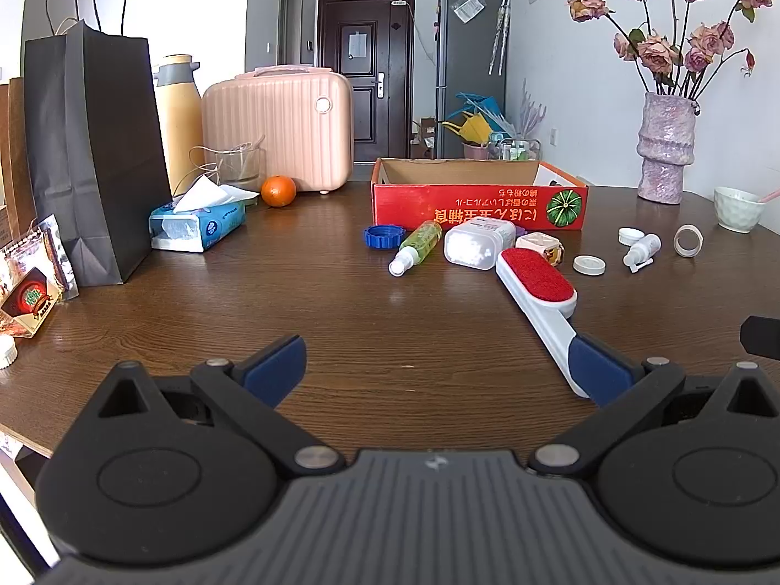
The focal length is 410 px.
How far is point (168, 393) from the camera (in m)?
0.077
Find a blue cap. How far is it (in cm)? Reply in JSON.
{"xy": [384, 235], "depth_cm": 55.1}
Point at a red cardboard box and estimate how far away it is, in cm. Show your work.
Position in the image: (534, 195)
Opposite edges: (371, 193), (587, 196)
Span in the image = √((587 − 371)² + (196 − 193)²) = 216 px
Real span ≈ 32.2 cm
Depth = focal length × real span / span in the image = 410 × 32.2 / 216 = 61.1 cm
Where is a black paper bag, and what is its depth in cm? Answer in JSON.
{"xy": [96, 161], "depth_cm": 34.5}
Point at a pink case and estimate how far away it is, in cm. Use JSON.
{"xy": [301, 106], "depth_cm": 70.6}
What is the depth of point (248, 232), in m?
0.577
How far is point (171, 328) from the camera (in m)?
0.327
